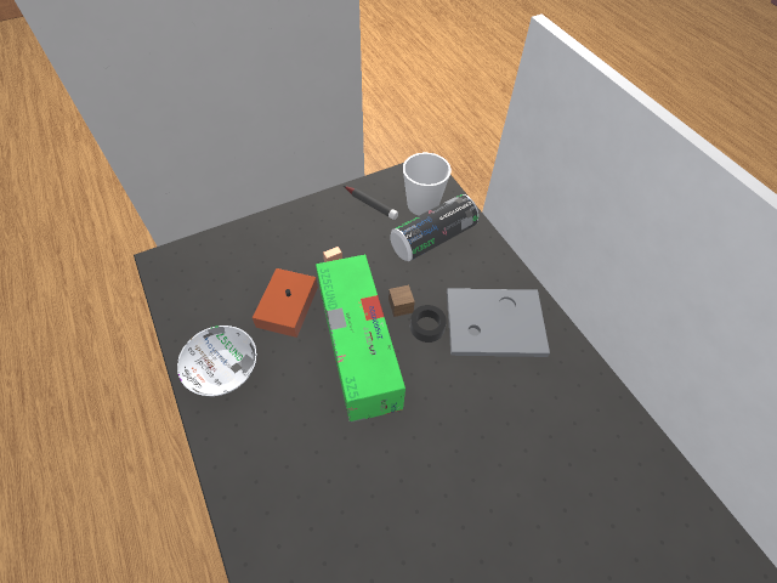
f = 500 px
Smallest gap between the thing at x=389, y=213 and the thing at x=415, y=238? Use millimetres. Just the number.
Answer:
39
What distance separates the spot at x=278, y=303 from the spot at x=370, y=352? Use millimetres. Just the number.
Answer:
165
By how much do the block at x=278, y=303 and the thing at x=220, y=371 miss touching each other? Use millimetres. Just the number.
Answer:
21
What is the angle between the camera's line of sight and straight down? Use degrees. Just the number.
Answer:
34
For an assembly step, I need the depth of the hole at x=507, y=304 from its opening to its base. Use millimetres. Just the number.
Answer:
5
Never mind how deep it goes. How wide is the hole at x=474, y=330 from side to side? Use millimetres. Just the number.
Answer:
17
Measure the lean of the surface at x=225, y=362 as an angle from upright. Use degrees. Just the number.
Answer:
90
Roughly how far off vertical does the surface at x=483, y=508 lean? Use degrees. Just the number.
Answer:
90
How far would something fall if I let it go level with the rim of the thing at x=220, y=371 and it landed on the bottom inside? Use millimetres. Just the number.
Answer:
23
